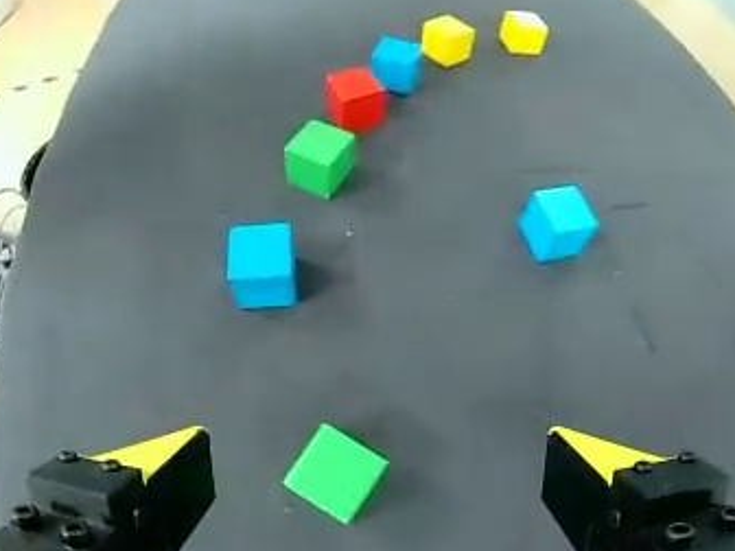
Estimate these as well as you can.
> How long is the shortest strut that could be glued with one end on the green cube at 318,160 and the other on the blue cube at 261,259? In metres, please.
0.045
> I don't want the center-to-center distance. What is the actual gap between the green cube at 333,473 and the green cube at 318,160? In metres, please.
0.136
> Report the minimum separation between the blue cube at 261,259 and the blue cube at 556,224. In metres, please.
0.127
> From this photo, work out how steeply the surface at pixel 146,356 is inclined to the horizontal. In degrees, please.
0
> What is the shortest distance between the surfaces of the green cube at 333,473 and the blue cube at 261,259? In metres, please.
0.068
